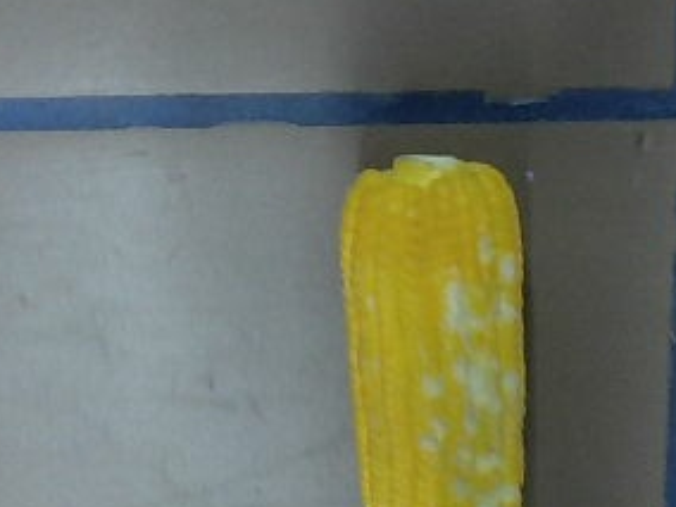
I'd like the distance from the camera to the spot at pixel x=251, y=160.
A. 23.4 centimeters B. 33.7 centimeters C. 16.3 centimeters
B.

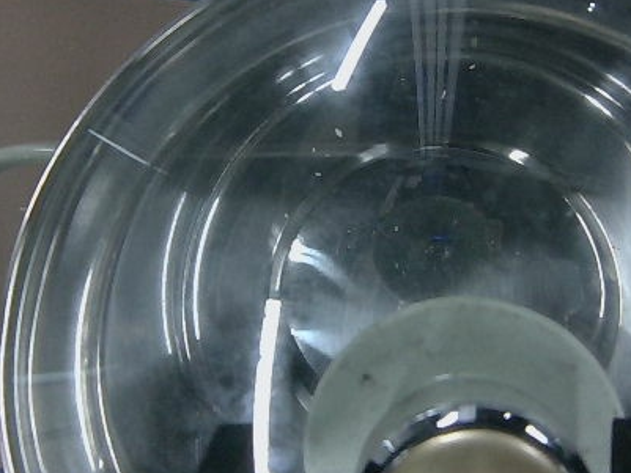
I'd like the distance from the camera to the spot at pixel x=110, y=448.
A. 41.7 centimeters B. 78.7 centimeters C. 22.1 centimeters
C.

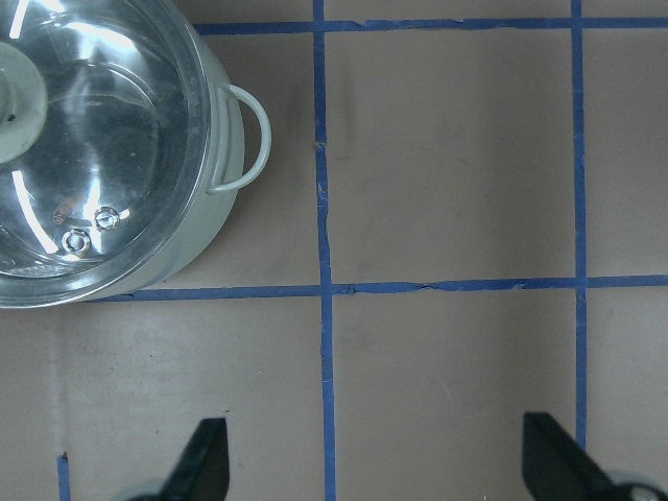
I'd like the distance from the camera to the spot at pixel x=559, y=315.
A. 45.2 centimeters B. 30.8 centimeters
A.

